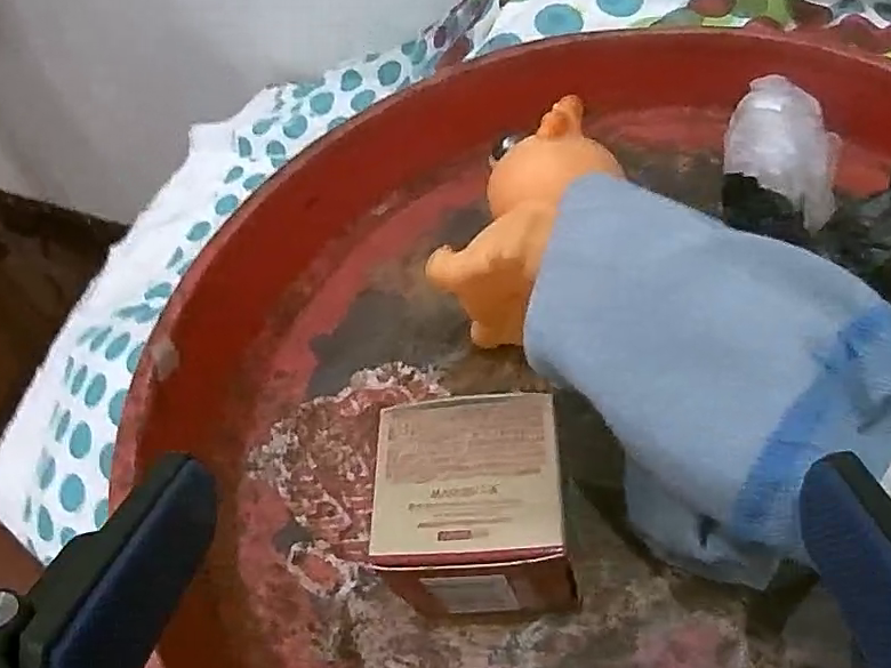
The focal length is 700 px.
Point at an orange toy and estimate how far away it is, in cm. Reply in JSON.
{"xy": [488, 276], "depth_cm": 20.4}
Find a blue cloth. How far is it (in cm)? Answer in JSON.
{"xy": [736, 359], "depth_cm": 13.3}
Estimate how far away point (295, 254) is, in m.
0.269
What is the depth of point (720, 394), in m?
0.131
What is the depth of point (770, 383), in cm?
12.8
